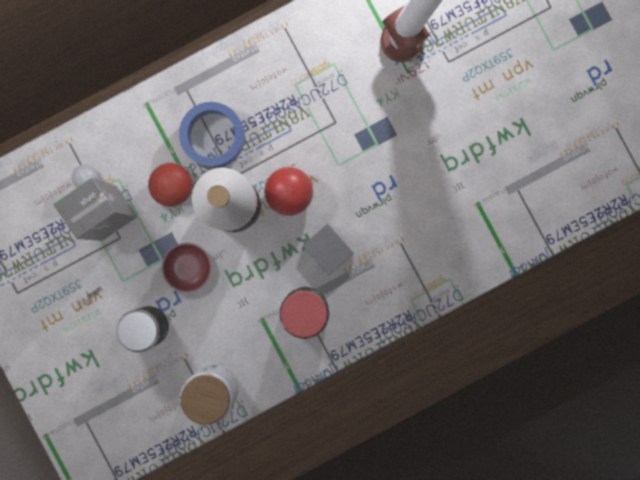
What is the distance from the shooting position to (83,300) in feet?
6.044

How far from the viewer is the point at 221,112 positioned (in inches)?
70.86

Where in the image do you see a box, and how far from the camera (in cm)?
[328, 249], 181.9 cm

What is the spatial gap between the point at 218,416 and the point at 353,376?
0.993m

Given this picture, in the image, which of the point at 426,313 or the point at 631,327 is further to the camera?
the point at 631,327

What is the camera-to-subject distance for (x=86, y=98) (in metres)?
2.664

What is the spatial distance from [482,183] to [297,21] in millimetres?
402

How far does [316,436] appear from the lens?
2.653m

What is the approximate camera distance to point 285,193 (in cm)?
177.2

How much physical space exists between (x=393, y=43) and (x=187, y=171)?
386mm

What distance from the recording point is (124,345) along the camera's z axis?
1719 mm

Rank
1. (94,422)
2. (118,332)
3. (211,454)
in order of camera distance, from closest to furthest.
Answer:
(118,332) → (94,422) → (211,454)

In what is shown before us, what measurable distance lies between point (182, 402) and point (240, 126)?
444 millimetres

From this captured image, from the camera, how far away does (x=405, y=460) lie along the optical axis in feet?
7.258

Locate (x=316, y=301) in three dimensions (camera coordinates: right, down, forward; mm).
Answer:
(-5, 92, 1697)

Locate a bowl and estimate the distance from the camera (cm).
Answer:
(186, 267), 183.9 cm

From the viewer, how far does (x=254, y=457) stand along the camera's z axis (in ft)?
8.702

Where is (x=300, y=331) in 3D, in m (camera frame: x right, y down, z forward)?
(-0.029, 0.137, 1.697)

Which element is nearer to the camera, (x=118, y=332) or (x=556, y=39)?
(x=118, y=332)
